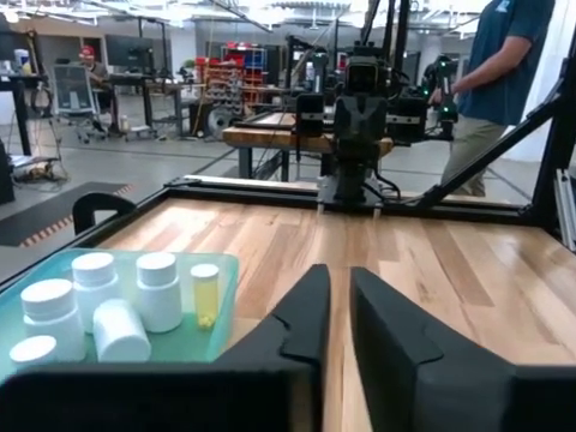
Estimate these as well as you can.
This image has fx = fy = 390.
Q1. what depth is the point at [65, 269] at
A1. 40.6 cm

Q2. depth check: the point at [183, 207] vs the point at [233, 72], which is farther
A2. the point at [233, 72]

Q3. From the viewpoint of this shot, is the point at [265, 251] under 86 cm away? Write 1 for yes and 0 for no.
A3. 1

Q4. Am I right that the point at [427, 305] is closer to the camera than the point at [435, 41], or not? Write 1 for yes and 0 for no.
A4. 1

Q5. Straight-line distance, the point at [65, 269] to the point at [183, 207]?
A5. 36.4 cm

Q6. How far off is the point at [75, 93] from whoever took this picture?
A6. 532.4 cm

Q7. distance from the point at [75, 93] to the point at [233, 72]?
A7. 221.0 cm

